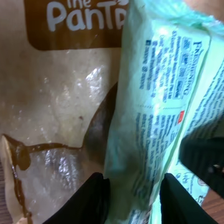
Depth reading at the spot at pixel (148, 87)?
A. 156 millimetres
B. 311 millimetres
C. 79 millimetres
C
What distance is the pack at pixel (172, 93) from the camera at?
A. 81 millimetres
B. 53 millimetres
A
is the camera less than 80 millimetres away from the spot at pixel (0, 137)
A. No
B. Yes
A
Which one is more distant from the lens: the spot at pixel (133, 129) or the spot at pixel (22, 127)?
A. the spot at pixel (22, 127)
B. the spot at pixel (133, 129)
A
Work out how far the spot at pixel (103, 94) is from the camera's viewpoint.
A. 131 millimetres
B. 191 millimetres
A
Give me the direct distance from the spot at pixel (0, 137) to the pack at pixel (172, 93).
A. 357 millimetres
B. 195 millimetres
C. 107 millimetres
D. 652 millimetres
C
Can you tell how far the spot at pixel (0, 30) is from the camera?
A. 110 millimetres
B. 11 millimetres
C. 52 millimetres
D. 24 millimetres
A
